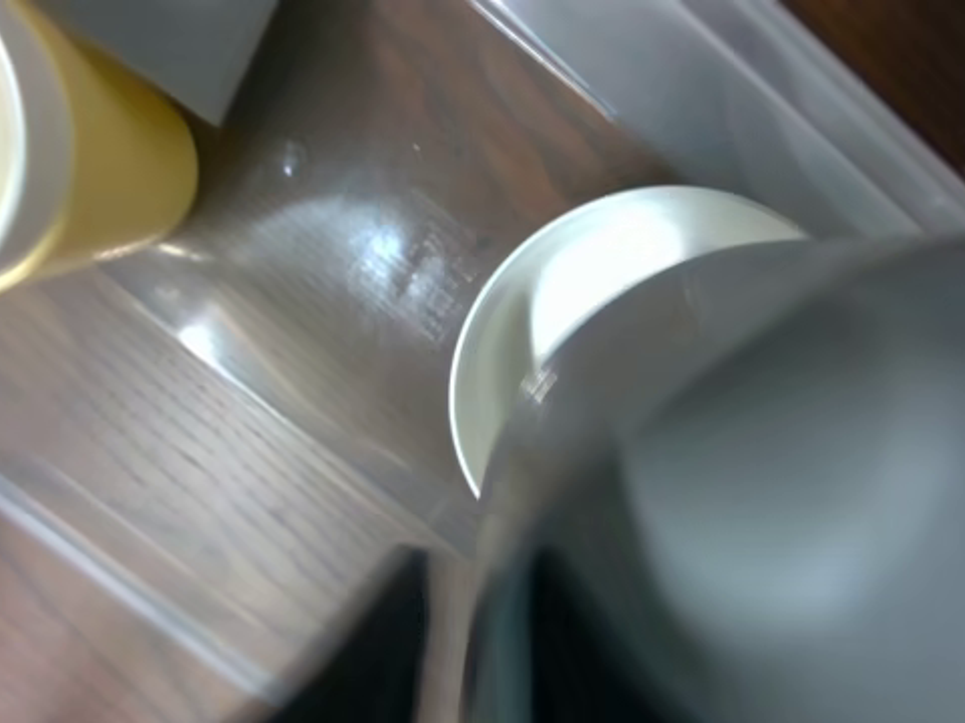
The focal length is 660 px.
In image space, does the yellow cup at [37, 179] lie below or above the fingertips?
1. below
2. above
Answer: 2.
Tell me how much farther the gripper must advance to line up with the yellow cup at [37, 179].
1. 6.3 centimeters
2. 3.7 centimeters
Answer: 1.
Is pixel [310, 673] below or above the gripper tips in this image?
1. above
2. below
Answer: 2.
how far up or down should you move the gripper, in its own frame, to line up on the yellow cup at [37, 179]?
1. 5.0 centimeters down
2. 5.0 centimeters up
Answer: 2.
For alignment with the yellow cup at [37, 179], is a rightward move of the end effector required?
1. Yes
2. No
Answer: 2.
